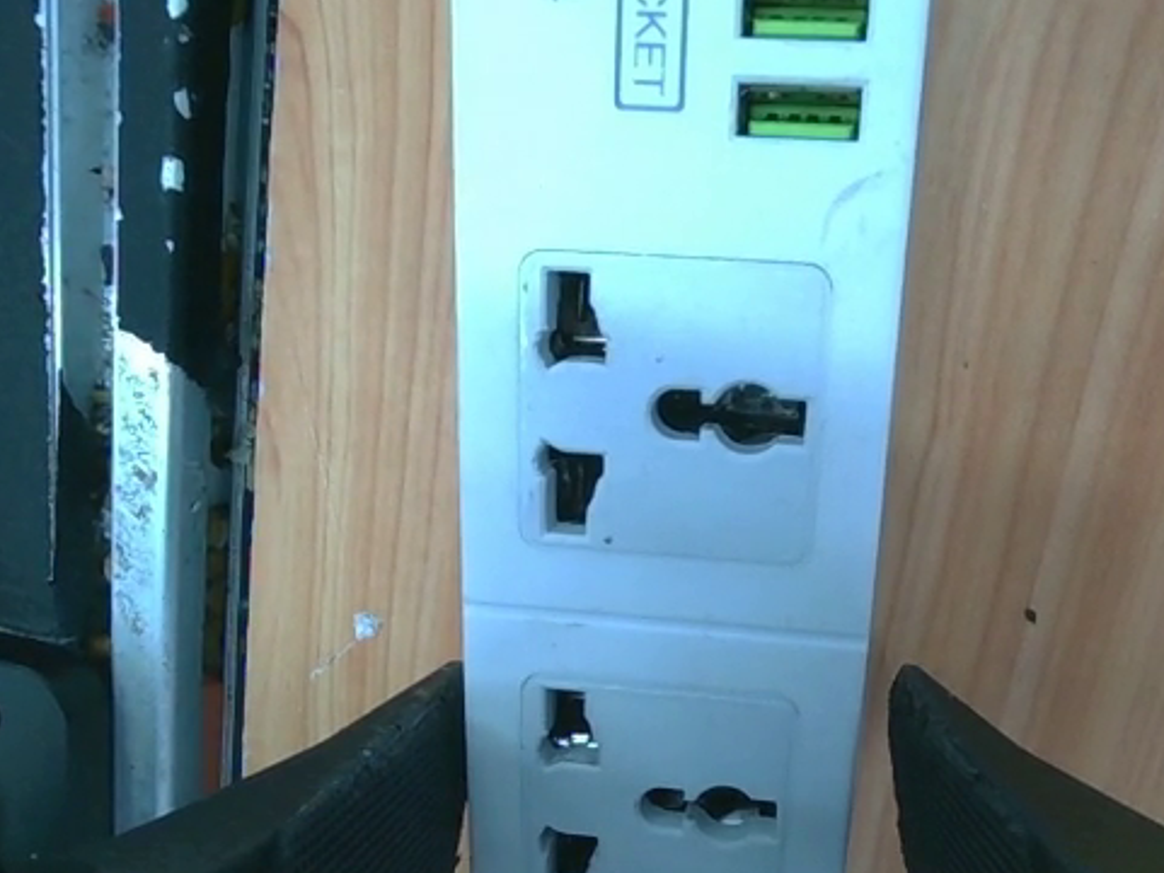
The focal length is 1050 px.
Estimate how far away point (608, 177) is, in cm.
10.9
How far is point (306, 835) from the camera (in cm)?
8.9
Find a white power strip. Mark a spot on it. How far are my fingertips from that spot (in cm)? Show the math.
Where the fingertips would meet: pixel (679, 687), depth ≈ 14.9 cm
White power strip: pixel (683, 107), depth ≈ 10.6 cm
Forward = object depth - fingertip depth = 10.6 - 14.9 = -4.3 cm
Right of the fingertips ≈ 0.2 cm
Down from the fingertips ≈ -6.5 cm
Distance = √(forward² + right² + down²) = √((-4.3)² + 0.2² + (-6.5)²) = 7.8 cm
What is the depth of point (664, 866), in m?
0.132
